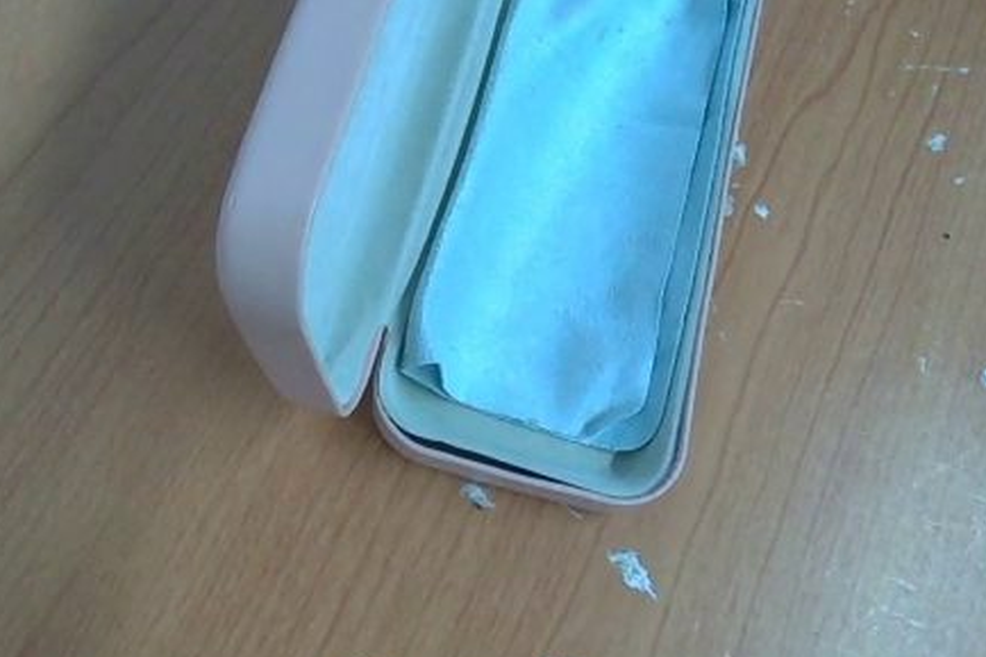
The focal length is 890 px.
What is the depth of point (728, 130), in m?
0.218
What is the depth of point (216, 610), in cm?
18.3
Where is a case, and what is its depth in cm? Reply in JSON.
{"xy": [351, 155], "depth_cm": 13.4}
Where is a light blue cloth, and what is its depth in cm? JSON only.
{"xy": [557, 280], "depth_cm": 20.9}
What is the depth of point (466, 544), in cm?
19.4
